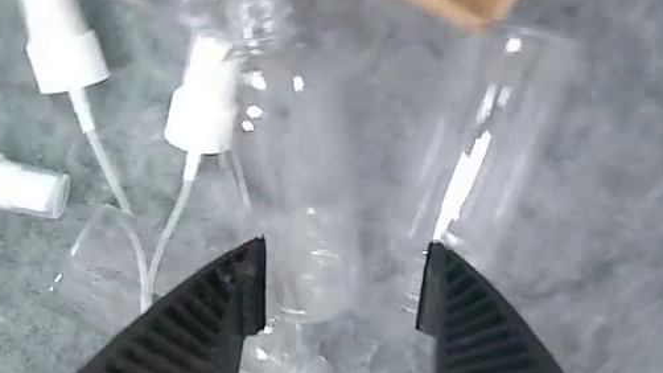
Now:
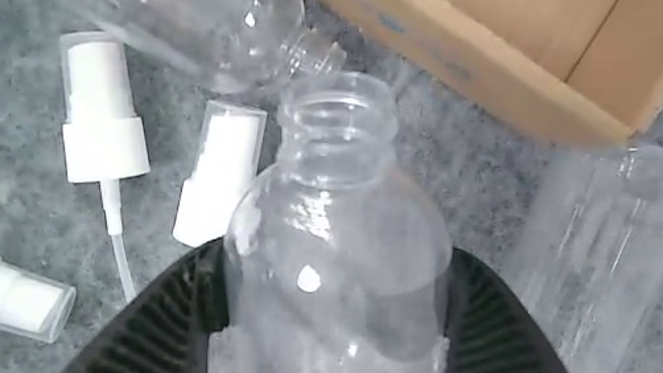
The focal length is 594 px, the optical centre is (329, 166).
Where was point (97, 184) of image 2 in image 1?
[66, 93]
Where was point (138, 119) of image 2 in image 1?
[91, 34]
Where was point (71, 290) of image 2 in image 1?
[65, 177]
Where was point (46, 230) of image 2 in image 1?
[35, 132]
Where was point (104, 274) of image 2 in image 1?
[89, 162]
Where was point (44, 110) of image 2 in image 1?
[9, 32]
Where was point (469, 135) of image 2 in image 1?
[385, 18]
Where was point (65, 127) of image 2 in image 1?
[28, 47]
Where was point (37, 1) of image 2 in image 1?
out of view
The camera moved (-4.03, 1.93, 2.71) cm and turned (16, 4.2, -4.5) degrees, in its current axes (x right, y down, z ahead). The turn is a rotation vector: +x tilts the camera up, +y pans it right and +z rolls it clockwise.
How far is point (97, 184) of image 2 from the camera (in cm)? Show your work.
Match in image 1: (66, 93)
Lens distortion: small
Without the rotation = (66, 93) rotated by (-16, -4.2, 4.5) degrees = (12, 237)
Shift in x = 12 - 97 = -85 px
Pixels from centre = 12 - 329 = -317 px
Depth = (focal length × move right - pixels from centre × move ahead) / shift = (594 × (-4.03) - (-317) × 2.71) / (-85) = (-2393.82 - (-859.07)) / (-85) = -1534.75 / (-85) = 18.1 cm
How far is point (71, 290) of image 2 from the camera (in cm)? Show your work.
Match in image 1: (65, 177)
Lens distortion: small
Without the rotation = (65, 177) rotated by (-16, -4.2, 4.5) degrees = (-8, 327)
Shift in x = -8 - 71 = -79 px
Pixels from centre = -8 - 329 = -337 px
Depth = (focal length × move right - pixels from centre × move ahead) / shift = (594 × (-4.03) - (-337) × 2.71) / (-79) = (-2393.82 - (-913.27)) / (-79) = -1480.55 / (-79) = 18.7 cm
